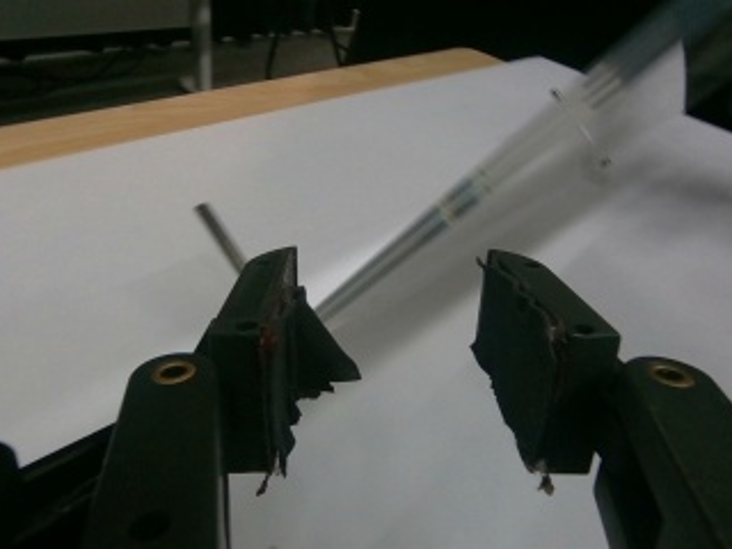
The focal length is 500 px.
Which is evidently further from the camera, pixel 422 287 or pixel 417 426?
pixel 422 287

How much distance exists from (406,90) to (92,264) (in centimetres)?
33.3

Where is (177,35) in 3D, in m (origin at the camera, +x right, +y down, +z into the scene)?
(-0.851, -1.077, 2.193)

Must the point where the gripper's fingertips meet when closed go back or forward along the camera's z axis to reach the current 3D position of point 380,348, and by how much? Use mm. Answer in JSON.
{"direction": "forward", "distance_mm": 103}

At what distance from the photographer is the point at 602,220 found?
34.0 centimetres

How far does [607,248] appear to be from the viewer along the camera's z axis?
1.028ft

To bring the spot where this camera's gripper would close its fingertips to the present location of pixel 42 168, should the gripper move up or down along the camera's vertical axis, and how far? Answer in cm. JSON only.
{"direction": "up", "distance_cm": 6.1}

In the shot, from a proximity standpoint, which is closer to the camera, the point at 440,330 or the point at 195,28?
the point at 440,330

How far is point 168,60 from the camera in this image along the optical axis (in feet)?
6.780

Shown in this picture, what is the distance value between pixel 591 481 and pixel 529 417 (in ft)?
0.423

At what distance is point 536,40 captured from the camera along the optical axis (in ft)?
2.547

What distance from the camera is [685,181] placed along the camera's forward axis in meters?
0.418

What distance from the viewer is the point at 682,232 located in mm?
348

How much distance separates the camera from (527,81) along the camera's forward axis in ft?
1.796

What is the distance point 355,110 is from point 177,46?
217.5 cm

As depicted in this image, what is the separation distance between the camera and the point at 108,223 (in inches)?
9.59

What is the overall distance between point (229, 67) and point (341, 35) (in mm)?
684

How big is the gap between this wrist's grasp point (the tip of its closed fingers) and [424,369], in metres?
0.108

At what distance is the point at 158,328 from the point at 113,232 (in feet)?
0.228

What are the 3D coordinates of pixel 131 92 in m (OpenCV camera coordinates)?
(-0.860, -0.666, 1.777)

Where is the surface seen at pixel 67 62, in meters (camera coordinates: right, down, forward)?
(-1.156, -0.819, 1.861)

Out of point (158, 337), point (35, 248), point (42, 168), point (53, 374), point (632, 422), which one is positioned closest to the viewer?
point (632, 422)

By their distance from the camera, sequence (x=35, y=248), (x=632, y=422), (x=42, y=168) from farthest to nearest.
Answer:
(x=42, y=168) > (x=35, y=248) > (x=632, y=422)

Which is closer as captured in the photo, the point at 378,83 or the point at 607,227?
the point at 607,227

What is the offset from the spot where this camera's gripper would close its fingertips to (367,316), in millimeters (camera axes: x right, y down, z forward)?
(-5, 17, 117)

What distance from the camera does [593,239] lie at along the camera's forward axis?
1.044 feet

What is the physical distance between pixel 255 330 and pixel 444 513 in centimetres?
12.4
